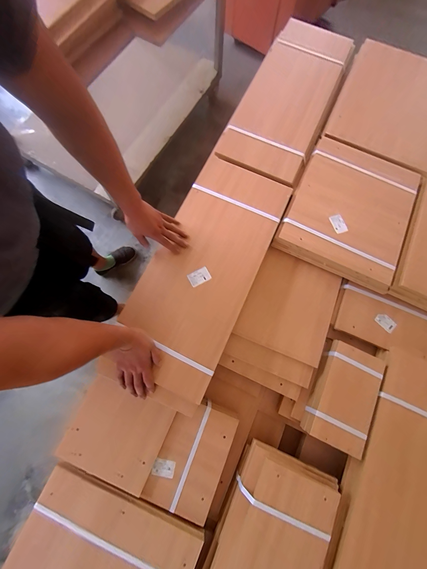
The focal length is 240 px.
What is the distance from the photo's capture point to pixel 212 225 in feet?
2.487

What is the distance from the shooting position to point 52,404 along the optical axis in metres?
1.150

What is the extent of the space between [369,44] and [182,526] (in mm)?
1831

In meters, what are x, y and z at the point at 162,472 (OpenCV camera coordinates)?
(-0.136, 0.505, 0.635)

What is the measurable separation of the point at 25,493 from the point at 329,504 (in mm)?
1205

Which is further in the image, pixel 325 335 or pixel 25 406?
pixel 25 406

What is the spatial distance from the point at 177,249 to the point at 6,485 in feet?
4.156

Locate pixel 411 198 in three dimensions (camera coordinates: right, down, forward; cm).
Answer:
(65.0, -28.2, 77.7)

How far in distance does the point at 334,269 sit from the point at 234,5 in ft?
7.468

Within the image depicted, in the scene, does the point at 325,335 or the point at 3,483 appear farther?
the point at 3,483

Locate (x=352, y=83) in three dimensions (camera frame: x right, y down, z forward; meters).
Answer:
(0.630, -0.915, 1.075)

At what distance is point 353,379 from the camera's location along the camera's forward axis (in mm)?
669

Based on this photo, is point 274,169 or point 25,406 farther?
point 25,406

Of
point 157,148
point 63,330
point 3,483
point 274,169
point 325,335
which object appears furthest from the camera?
point 157,148

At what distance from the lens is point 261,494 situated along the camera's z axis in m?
0.588

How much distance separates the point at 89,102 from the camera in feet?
1.276

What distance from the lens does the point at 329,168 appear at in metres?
0.796

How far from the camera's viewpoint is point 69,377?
123.4cm

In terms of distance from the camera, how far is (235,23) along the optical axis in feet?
5.989

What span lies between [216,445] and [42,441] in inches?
36.46

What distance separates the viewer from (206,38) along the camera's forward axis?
1.695m

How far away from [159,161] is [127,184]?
4.251 ft

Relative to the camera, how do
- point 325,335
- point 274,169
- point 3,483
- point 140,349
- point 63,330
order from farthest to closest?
point 3,483, point 274,169, point 325,335, point 140,349, point 63,330
